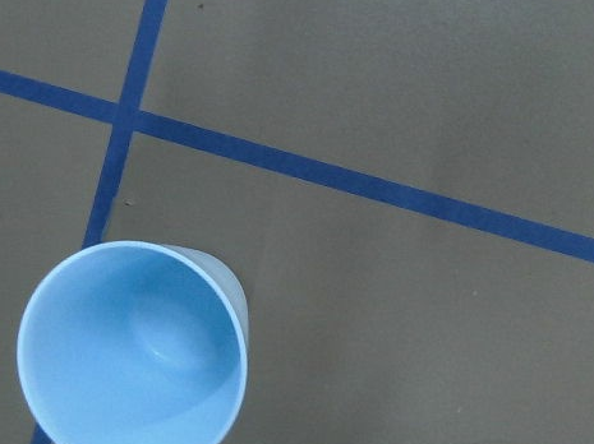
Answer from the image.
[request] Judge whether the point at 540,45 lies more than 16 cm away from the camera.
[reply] yes
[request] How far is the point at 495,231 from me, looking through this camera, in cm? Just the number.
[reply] 26.4
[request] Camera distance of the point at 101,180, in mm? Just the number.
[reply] 270
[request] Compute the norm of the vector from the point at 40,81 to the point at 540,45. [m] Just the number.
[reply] 0.224
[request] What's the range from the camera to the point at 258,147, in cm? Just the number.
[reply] 26.6
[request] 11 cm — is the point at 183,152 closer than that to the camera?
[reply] no
